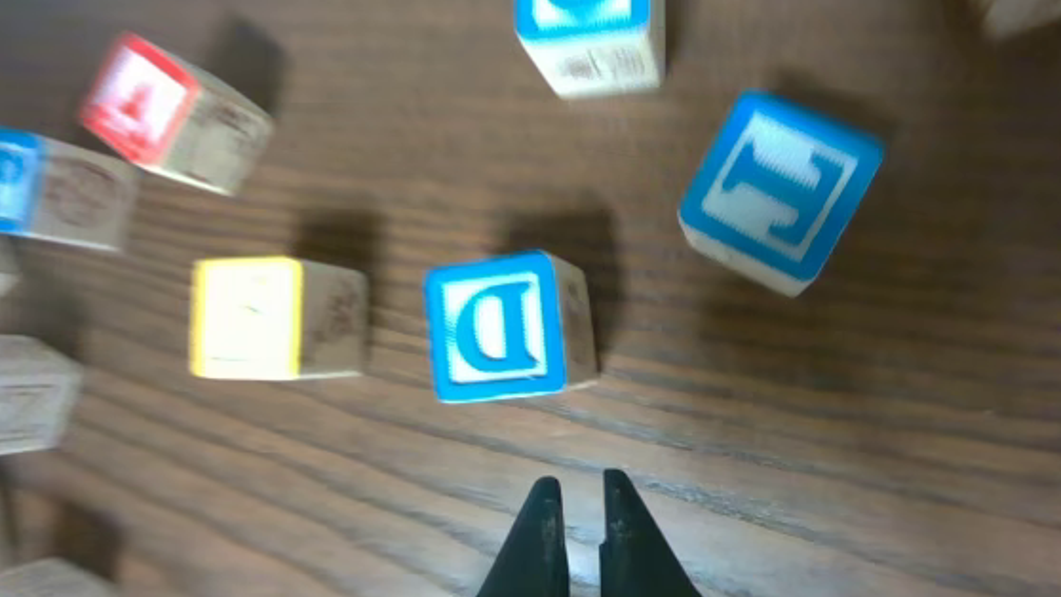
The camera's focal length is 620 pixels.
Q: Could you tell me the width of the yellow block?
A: About 31 millimeters.
